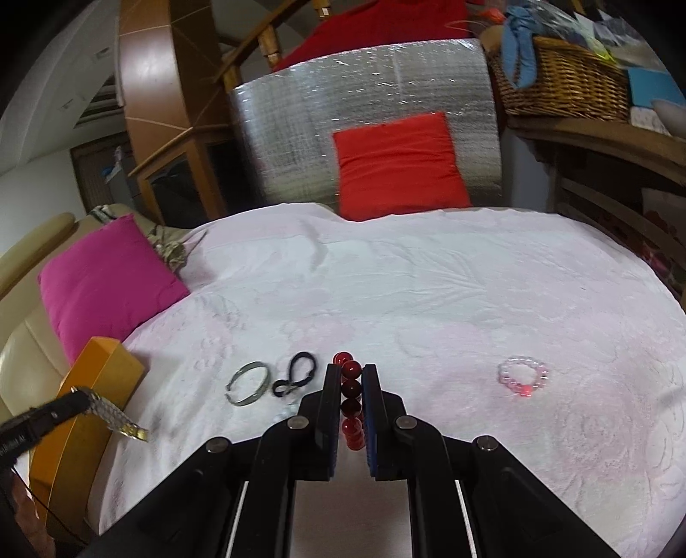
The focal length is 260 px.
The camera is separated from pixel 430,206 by 70 cm.
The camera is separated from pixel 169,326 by 43 cm.
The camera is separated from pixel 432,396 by 20 cm.
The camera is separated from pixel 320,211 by 66 cm.
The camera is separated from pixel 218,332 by 36 cm.
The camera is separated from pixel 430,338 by 26 cm.
